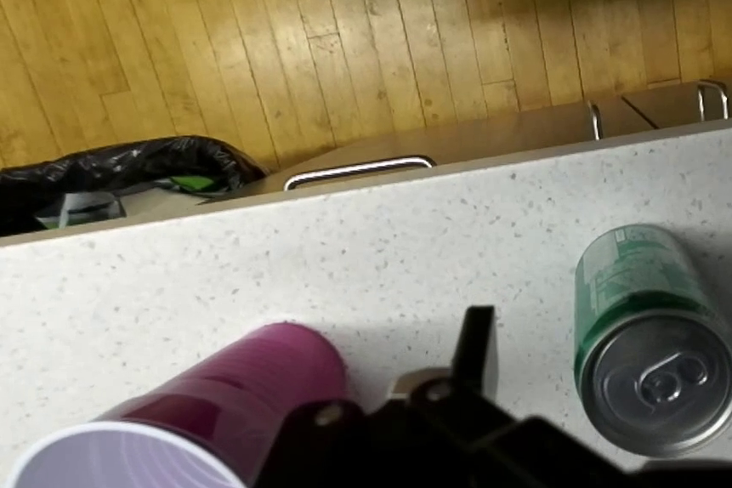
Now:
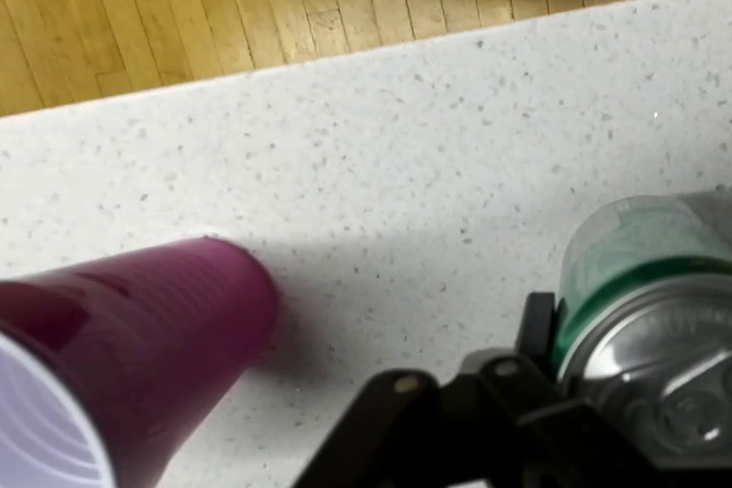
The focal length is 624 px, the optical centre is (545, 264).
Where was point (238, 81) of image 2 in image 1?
[317, 201]
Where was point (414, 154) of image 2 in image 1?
[459, 259]
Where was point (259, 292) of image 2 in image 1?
[332, 366]
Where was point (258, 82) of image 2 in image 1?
[333, 203]
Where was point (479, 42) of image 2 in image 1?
[512, 175]
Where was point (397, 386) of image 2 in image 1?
on the gripper
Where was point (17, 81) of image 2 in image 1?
[23, 101]
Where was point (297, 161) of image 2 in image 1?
[364, 263]
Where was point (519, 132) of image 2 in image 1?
[543, 242]
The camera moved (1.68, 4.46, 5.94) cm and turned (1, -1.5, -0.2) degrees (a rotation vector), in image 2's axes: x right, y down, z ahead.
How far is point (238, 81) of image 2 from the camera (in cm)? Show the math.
Match in image 1: (317, 201)
Lens distortion: small
With the camera's turn undone = (317, 201) rotated by (-1, 1.5, 0.2) degrees = (336, 212)
Disparity in y = 212 - 81 = 131 px
Pixels from centre = 212 - 264 = -52 px
Depth = (focal length * move down - pixels from centre * move ahead) / disparity = (624 * 4.46 - (-52) * 5.94) / 131 = (2783.04 - (-308.88)) / 131 = 3091.92 / 131 = 23.6 cm
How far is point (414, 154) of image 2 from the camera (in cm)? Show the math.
Match in image 1: (459, 259)
Lens distortion: small
With the camera's turn undone = (459, 259) rotated by (-1, 1.5, 0.2) degrees = (476, 270)
Disparity in y = 270 - 154 = 116 px
Pixels from centre = 270 - 264 = 6 px
Depth = (focal length * move down - pixels from centre * move ahead) / disparity = (624 * 4.46 - 6 * 5.94) / 116 = (2783.04 - 35.64) / 116 = 2747.4 / 116 = 23.7 cm
